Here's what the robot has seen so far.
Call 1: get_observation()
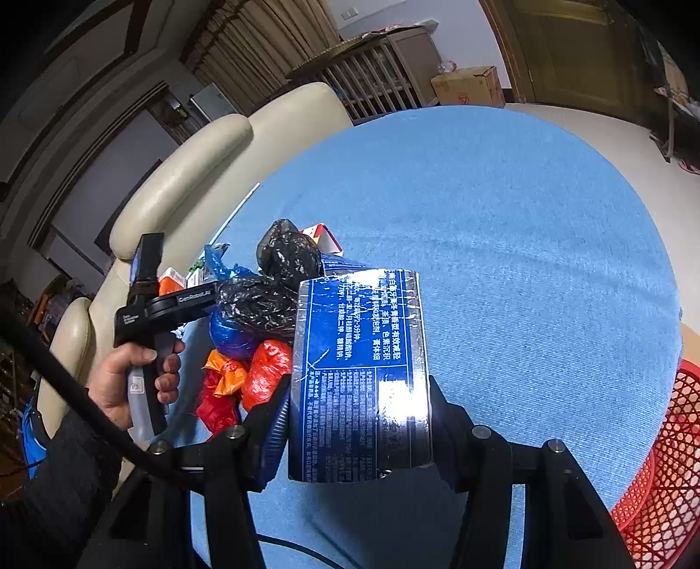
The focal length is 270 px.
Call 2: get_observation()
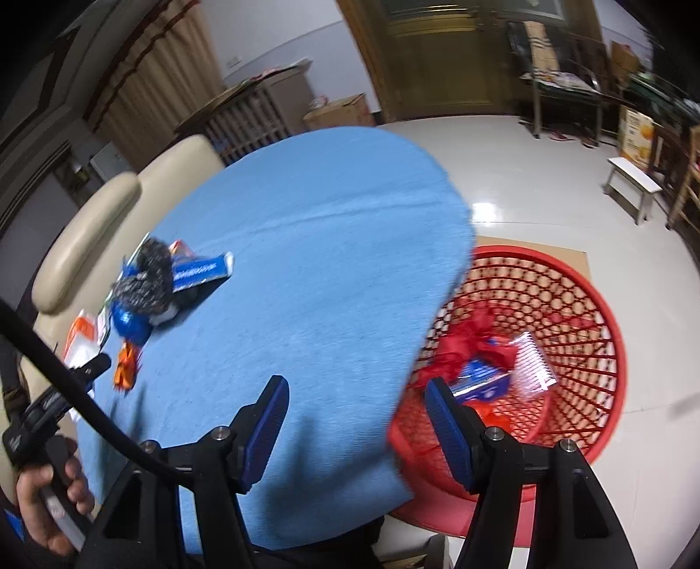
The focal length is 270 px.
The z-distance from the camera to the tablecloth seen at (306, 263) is 25.8 cm.
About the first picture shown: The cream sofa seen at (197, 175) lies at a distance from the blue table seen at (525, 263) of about 72.2 cm.
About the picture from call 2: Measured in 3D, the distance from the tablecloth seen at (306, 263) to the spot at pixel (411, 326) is 12.8 cm.
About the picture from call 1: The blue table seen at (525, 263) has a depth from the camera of 19.1 cm.
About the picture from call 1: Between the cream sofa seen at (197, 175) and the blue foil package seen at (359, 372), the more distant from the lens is the cream sofa.
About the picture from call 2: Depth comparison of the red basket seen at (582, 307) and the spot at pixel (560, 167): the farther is the spot at pixel (560, 167).
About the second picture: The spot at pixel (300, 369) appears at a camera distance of 19.1 cm.
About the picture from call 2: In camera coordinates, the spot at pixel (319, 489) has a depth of 14.4 cm.
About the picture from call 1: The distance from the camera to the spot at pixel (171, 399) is 21.9 cm.
